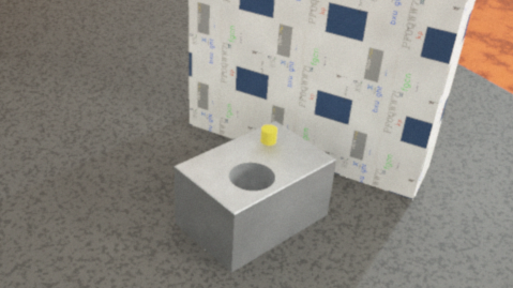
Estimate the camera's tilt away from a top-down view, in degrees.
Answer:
55 deg
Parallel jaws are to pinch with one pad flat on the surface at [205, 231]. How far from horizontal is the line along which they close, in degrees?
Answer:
0 deg
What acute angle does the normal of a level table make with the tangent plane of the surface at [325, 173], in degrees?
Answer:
0 deg
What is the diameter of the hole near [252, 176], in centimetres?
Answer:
2.8cm
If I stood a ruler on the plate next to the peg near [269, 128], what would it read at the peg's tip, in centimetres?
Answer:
0.9cm
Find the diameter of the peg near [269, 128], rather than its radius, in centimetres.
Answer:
1.1cm
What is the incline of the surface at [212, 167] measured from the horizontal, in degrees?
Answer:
0 deg
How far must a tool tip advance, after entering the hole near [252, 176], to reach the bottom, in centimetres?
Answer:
1.9cm
